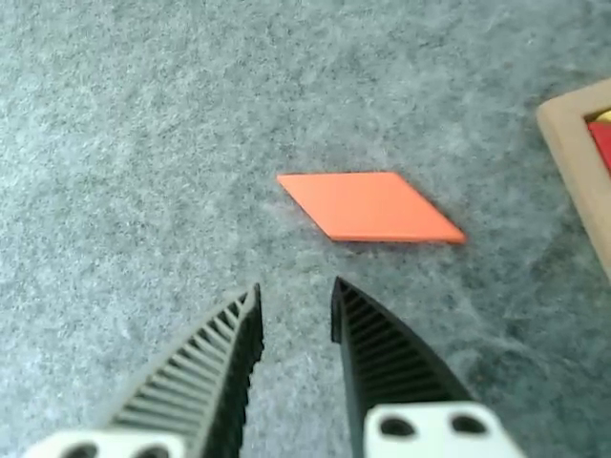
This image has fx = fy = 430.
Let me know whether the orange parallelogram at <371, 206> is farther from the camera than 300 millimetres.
Nope

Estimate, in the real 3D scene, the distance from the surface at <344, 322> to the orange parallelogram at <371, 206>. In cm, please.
approx 5.3 centimetres

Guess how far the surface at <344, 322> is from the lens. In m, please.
The depth is 0.112 metres.

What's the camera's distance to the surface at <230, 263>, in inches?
Maybe 6.8 inches.

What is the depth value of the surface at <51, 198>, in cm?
Looks like 21.1 centimetres.

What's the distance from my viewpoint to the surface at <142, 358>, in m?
0.174 metres from the camera.

